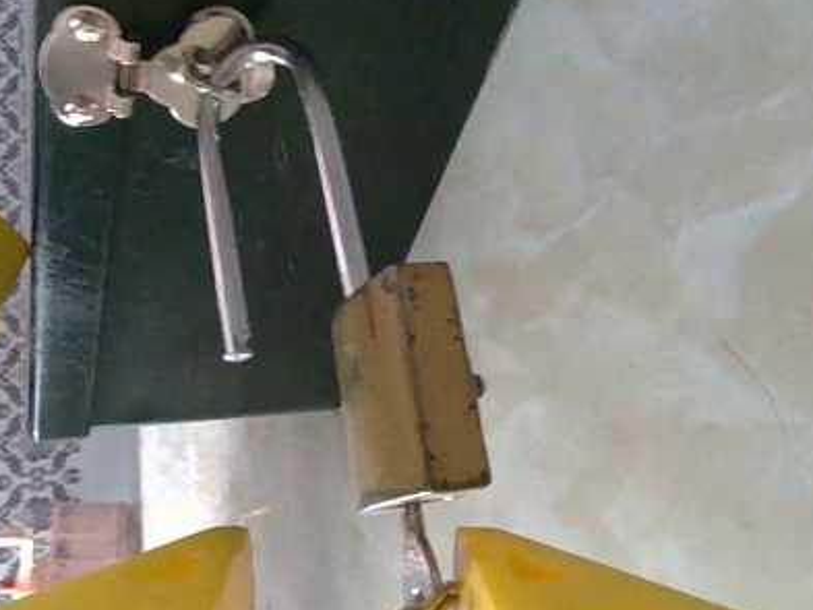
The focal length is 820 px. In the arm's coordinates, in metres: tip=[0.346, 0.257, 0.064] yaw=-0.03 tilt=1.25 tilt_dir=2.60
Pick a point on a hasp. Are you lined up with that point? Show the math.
Hasp: at (131, 67)
Going straight down, the gripper lands at: (711, 516)
Gap right in the picture ≈ -0.051 m
Gap up in the picture ≈ 0.068 m
Picture right, in the arm's axes = (cos(yaw), sin(yaw)) = (cos(-0.03), sin(-0.03)) = (1.000, -0.030)
Picture up, in the arm's axes = (-sin(yaw), cos(yaw)) = (0.030, 1.000)
Move = gap right · picture right + gap up · picture up = -0.051 · (1.000, -0.030) + 0.068 · (0.030, 1.000) = (-0.049, 0.070) m
Target = tip + move = (0.346, 0.257) + (-0.049, 0.070) = (0.297, 0.327) m
Distance to move = √((-0.049)² + 0.070²) = 0.085 m
Lined up (within 0.02 m)? 0.085 ≥ 0.02, so no
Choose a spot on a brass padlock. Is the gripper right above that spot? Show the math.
Brass padlock: at (406, 377)
Going straight down, the gripper lands at: (711, 516)
Gap right in the picture ≈ 0.008 m (measured in the arm's xy plane; from this camera angle, the point appears left of the landing spot)
Gap up in the picture ≈ 0.022 m
Picture right, in the arm's axes = (cos(yaw), sin(yaw)) = (cos(-0.03), sin(-0.03)) = (1.000, -0.030)
Picture up, in the arm's axes = (-sin(yaw), cos(yaw)) = (0.030, 1.000)
Move = gap right · picture right + gap up · picture up = 0.008 · (1.000, -0.030) + 0.022 · (0.030, 1.000) = (0.009, 0.022) m
Target = tip + move = (0.346, 0.257) + (0.009, 0.022) = (0.355, 0.279) m
Distance to move = √(0.009² + 0.022²) = 0.024 m
Lined up (within 0.02 m)? 0.024 ≥ 0.02, so no
